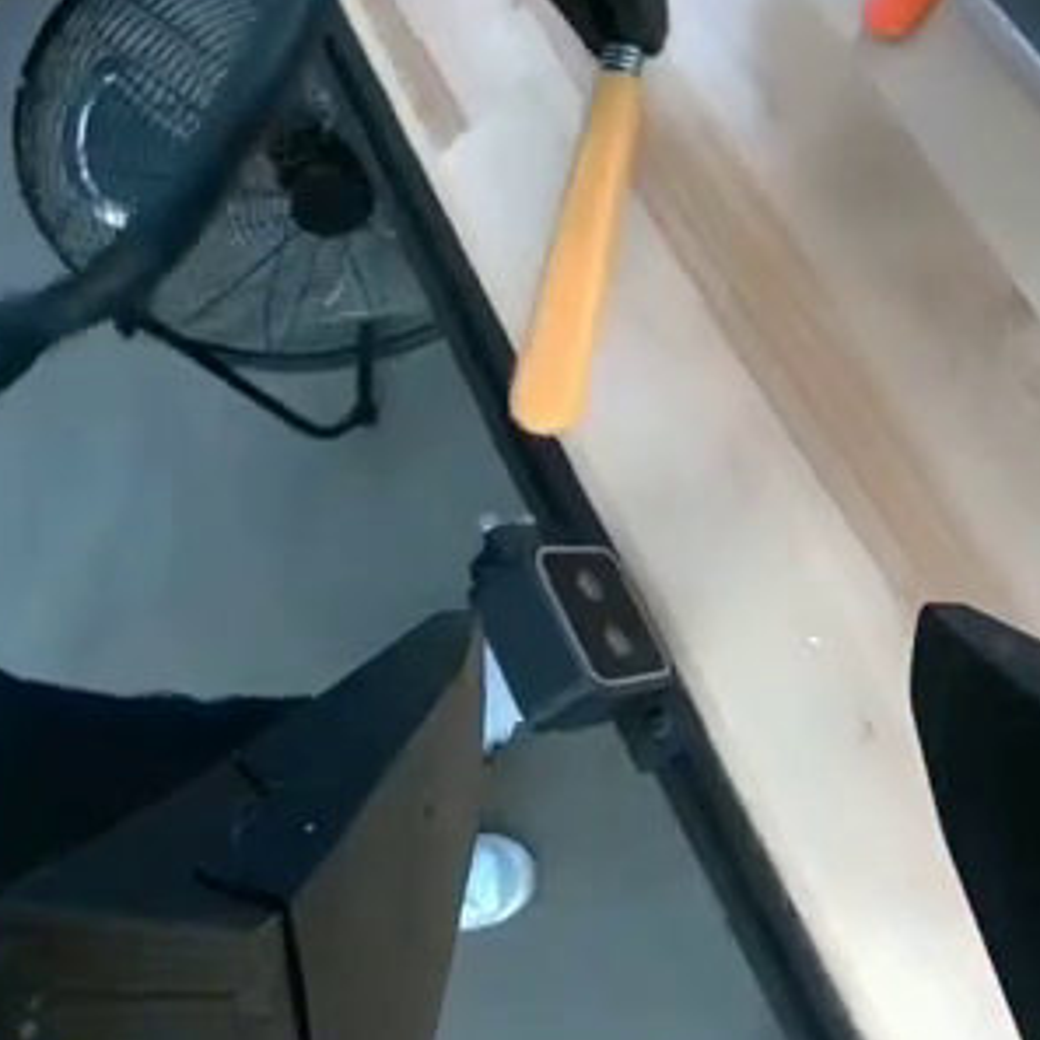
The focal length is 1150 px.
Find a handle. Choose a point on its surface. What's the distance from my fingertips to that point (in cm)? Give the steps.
Where the fingertips would meet: pixel (723, 674), depth ~ 10.9 cm
Handle: pixel (576, 204), depth ~ 29.0 cm
Forward = object depth - fingertip depth = 29.0 - 10.9 = 18.1 cm
Right of the fingertips ~ -2.0 cm
Down from the fingertips ~ -8.8 cm
Total distance = sqrt(forward**2 + right**2 + down**2) = sqrt(18.1**2 + (-2.0)**2 + (-8.8)**2) = 20.2 cm
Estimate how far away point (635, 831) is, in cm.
123.2
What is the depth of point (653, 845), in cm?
122.0
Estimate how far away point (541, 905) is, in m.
1.27
